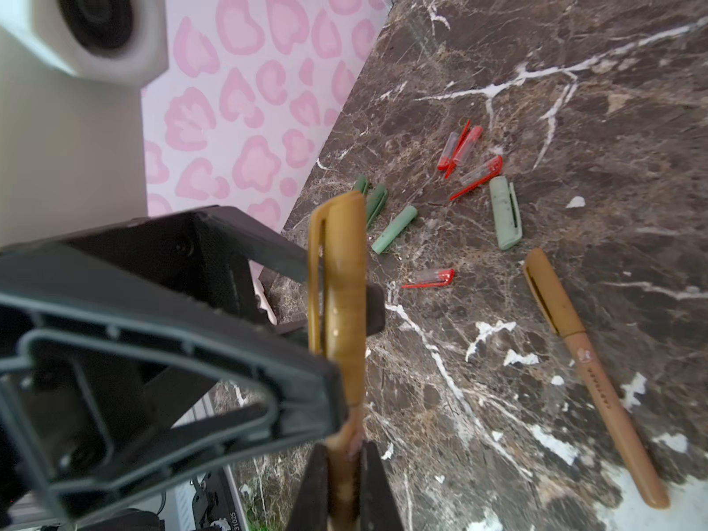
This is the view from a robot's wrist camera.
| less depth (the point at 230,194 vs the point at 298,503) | the point at 298,503 |
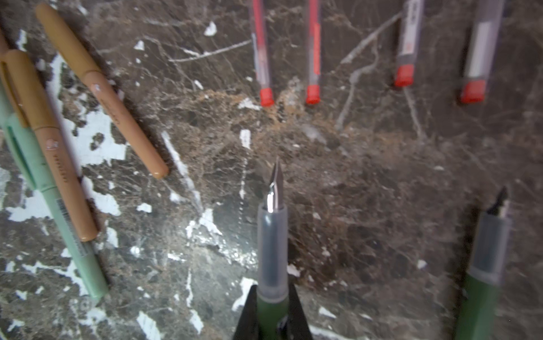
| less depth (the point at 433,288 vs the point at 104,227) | the point at 433,288 |
